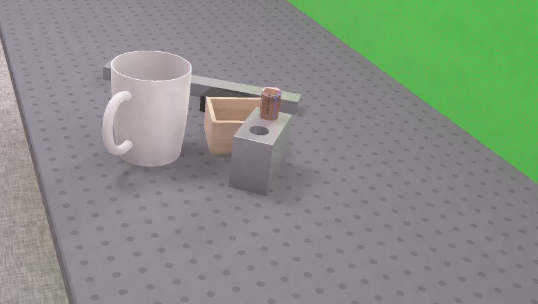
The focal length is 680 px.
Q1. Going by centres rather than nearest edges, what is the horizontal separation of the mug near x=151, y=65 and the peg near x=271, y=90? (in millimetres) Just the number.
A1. 130

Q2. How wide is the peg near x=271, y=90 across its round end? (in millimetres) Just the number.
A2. 21

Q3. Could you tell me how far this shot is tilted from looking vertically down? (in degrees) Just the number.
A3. 61

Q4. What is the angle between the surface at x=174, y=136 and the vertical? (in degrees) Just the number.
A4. 5

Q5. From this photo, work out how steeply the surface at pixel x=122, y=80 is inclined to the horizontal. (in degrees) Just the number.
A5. 90

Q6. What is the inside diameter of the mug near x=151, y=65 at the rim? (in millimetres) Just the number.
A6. 82

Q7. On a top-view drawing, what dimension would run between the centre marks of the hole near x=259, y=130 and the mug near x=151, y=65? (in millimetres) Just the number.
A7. 127

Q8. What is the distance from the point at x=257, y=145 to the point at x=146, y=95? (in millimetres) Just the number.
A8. 124

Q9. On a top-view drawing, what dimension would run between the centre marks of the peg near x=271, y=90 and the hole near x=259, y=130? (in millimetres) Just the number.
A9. 38

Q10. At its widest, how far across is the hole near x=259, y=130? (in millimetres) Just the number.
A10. 21

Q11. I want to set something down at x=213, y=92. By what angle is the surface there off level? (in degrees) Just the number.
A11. 0

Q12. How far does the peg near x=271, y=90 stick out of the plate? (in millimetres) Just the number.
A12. 30

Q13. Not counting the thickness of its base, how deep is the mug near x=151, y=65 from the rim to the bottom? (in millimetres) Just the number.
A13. 100

